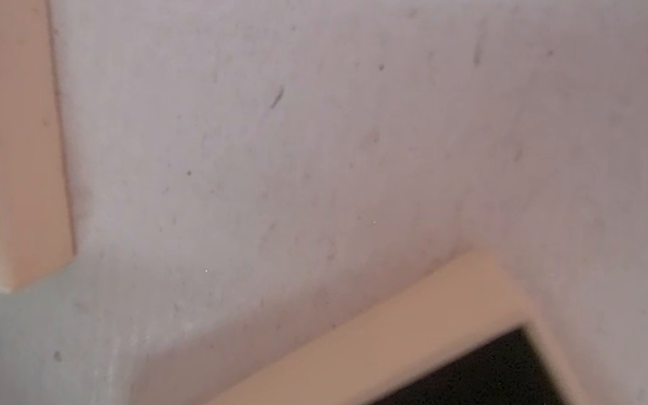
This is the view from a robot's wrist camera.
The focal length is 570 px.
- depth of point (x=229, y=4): 10.1 cm
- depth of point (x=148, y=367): 11.4 cm
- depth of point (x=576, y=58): 9.9 cm
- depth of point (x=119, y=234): 11.0 cm
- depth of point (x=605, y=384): 10.7 cm
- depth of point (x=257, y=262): 10.8 cm
